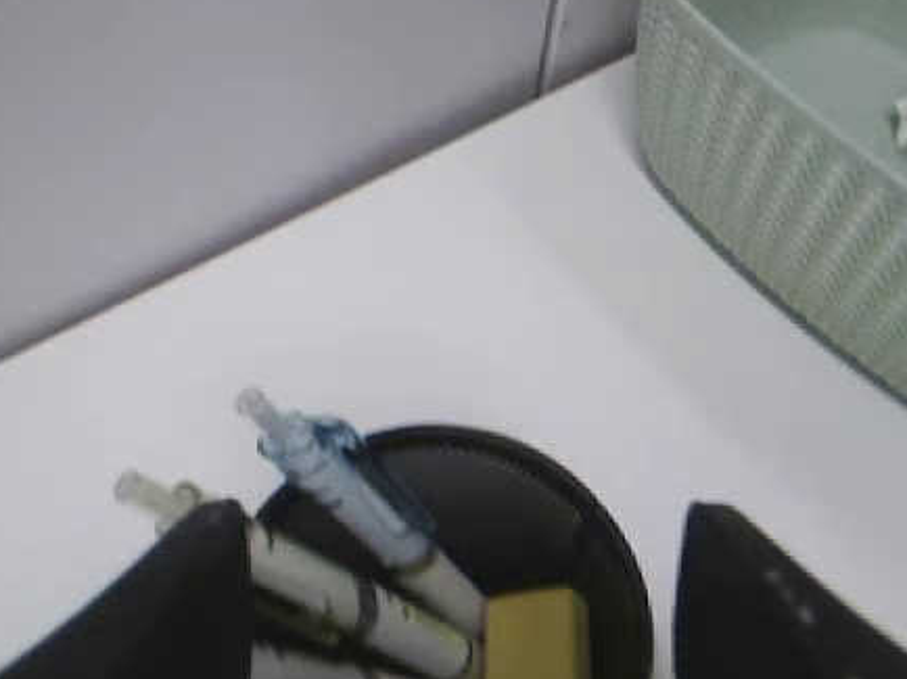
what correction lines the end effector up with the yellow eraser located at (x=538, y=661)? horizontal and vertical Right by 0.7 in and down by 3.1 in
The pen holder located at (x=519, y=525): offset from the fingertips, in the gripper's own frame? Right by 0.6 in, down by 2.3 in and forward by 3.8 in
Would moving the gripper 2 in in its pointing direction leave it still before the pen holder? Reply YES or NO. YES
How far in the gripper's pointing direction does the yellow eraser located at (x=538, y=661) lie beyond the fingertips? Approximately 3.0 in
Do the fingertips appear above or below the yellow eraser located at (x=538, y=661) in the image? Above
